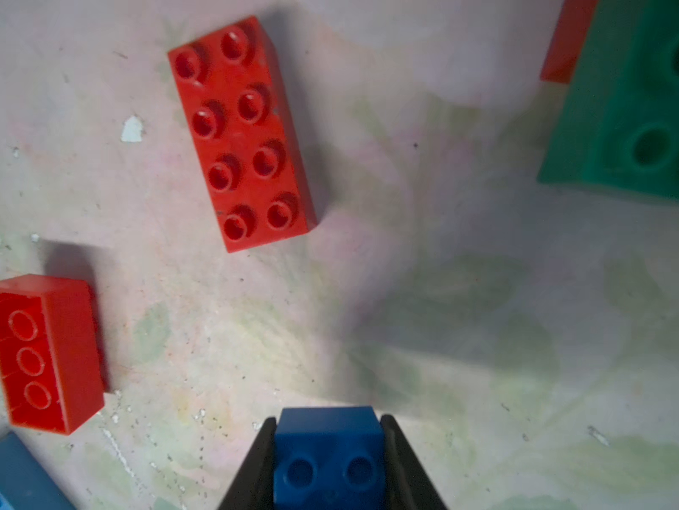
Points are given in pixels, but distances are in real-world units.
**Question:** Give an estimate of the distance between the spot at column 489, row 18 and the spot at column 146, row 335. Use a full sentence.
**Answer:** Measured in 3D, the distance from the spot at column 489, row 18 to the spot at column 146, row 335 is 19cm.

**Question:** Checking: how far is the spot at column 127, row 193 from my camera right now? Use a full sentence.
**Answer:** The range from the camera to the spot at column 127, row 193 is 12cm.

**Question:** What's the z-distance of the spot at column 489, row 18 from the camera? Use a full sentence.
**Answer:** From where the picture was taken, the spot at column 489, row 18 is about 10cm away.

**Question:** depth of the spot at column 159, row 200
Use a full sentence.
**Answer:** Relative to the camera, the spot at column 159, row 200 sits at a depth of 12cm.

